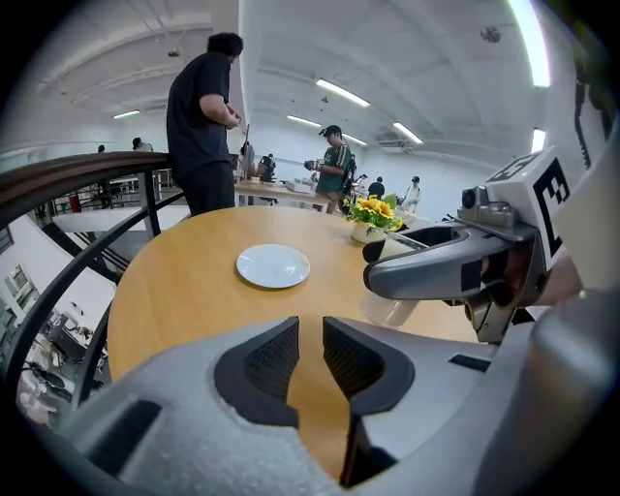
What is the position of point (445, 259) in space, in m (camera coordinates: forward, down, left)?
(0.066, 0.007, -0.076)

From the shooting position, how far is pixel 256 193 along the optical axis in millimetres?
1249

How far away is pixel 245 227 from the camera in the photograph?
1.480 ft

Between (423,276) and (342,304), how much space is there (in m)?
0.19

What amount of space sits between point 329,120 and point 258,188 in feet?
17.88

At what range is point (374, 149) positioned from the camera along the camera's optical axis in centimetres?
560.1

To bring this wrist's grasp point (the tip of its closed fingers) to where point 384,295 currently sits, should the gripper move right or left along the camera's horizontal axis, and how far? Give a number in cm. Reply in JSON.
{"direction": "right", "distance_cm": 4.1}

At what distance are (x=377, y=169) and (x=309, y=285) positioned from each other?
6995mm

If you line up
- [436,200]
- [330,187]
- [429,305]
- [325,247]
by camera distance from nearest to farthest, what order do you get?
[429,305], [325,247], [330,187], [436,200]

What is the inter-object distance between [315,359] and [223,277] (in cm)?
20.2

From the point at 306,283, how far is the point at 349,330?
0.20 metres

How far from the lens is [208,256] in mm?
278

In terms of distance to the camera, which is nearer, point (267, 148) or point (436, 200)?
point (436, 200)

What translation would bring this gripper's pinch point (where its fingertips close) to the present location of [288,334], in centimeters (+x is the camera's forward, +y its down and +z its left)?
(-1.9, 0.7, 2.4)

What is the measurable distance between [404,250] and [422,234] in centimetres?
6.4

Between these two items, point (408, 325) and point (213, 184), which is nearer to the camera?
point (408, 325)

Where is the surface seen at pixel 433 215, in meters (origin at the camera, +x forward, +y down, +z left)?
(3.898, -1.036, -3.984)

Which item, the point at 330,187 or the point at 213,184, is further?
the point at 330,187

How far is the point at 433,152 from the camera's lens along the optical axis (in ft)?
11.41

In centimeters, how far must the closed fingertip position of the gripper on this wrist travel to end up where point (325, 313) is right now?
12.2

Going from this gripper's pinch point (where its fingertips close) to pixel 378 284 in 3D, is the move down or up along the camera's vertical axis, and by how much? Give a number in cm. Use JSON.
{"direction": "up", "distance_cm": 2.9}

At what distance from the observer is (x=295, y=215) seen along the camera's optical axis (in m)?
0.69

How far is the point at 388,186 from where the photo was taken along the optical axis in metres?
5.25

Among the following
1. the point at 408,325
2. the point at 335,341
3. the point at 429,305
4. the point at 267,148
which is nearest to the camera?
the point at 335,341

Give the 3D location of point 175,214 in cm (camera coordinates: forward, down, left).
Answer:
(210.9, -60.8, 250.6)

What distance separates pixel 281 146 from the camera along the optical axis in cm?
499.3

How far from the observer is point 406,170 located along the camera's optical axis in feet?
15.06
